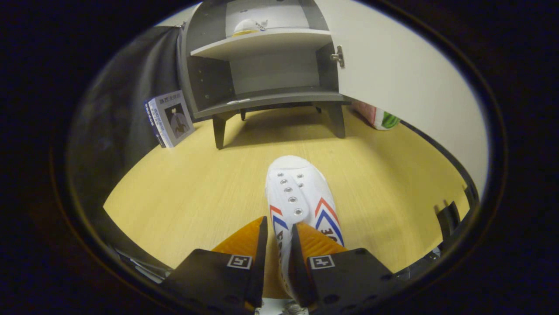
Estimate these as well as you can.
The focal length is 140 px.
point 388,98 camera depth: 0.122 m
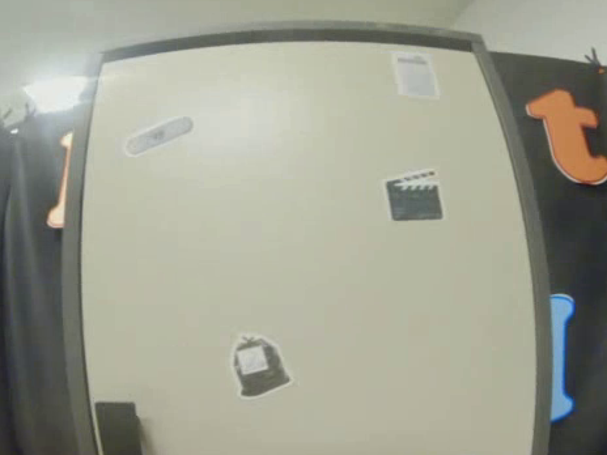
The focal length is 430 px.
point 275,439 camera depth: 0.257 m
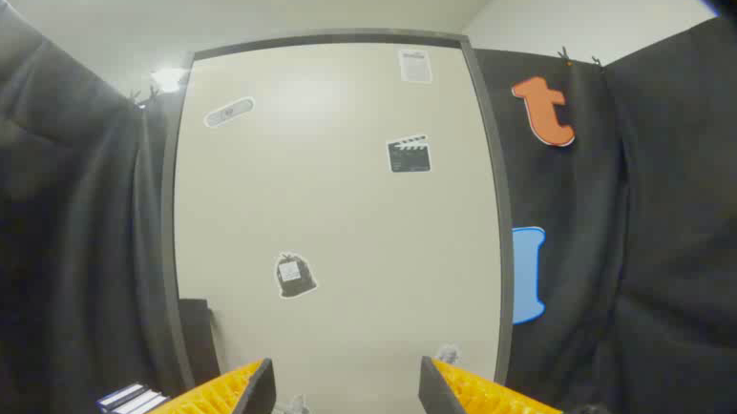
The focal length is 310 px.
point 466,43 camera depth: 0.343 m
